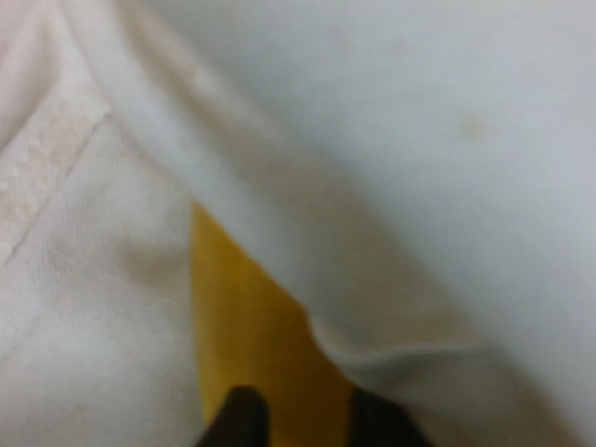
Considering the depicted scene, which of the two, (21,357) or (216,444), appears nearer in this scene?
(216,444)

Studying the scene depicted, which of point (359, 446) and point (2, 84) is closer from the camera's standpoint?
point (359, 446)

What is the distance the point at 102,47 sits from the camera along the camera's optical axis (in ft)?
0.429

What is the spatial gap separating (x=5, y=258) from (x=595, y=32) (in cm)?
11.0

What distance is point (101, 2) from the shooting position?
130 mm

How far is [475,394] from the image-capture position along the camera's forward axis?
12.5cm

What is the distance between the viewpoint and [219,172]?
126mm

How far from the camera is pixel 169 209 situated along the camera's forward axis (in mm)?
143

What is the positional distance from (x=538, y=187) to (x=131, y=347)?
0.077 m

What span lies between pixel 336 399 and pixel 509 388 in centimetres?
2.9

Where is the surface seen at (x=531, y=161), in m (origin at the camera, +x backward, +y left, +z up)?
(-0.122, -0.038, 0.010)

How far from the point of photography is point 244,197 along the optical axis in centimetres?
12.5

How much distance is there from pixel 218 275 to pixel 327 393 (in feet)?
0.089

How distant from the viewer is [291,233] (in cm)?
12.3

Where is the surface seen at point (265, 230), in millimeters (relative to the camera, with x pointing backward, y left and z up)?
(-124, 5, -1)

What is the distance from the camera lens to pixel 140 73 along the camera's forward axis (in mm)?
129

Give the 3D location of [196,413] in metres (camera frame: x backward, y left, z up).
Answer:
(-0.139, 0.019, -0.035)

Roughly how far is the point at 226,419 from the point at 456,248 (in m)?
0.046

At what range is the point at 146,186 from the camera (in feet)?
0.470

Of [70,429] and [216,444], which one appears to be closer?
[216,444]

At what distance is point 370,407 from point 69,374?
0.199ft
